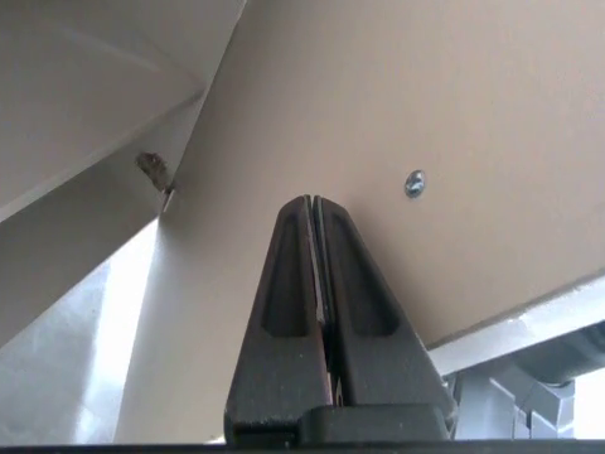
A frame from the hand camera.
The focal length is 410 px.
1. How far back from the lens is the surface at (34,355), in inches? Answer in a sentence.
Looking through the camera, the surface at (34,355) is about 21.9 inches away.
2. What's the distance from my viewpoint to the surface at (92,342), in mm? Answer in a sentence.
From where the picture was taken, the surface at (92,342) is about 605 millimeters away.
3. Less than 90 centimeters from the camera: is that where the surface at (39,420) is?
yes
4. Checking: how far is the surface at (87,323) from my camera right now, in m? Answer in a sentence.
The camera sees the surface at (87,323) at a depth of 0.615 meters.
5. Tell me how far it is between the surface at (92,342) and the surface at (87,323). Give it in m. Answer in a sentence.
The distance from the surface at (92,342) to the surface at (87,323) is 0.031 meters.
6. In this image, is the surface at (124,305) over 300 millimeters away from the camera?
yes
